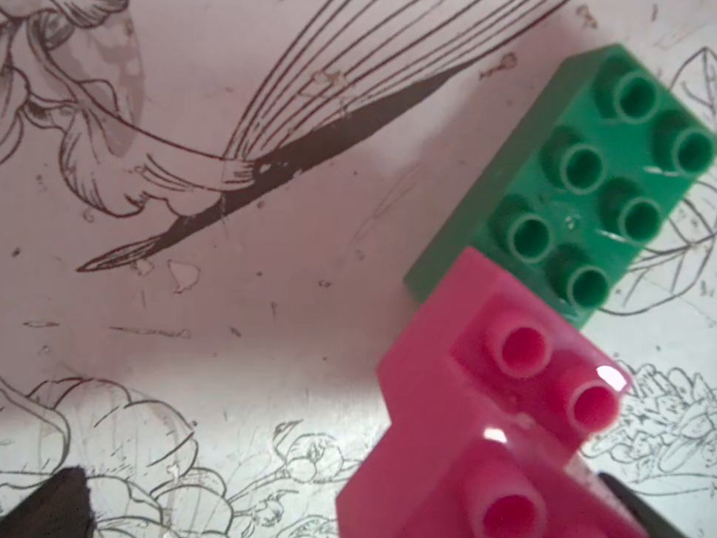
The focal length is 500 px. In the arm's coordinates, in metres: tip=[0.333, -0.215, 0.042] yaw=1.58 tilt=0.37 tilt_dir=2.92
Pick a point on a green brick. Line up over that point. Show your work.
Green brick: at (576, 194)
Going straight down, the gripper lands at: (338, 500)
Gap right in the image ≈ 0.048 m
Gap up in the image ≈ 0.054 m
Image right, in the arm's axes = (cos(yaw), sin(yaw)) = (cos(1.58), sin(1.58)) = (-0.009, 1.000)
Image up, in the arm's axes = (-sin(yaw), cos(yaw)) = (-1.000, -0.009)
Move = gap right × image right + gap up × image up = 0.048 × (-0.009, 1.000) + 0.054 × (-1.000, -0.009) = (-0.054, 0.048) m
New position = tip + move = (0.333, -0.215) + (-0.054, 0.048) = (0.279, -0.167) m
Distance to move = √((-0.054)² + 0.048²) = 0.072 m
Lined up already (within 0.02 m)? 0.072 ≥ 0.02, so no
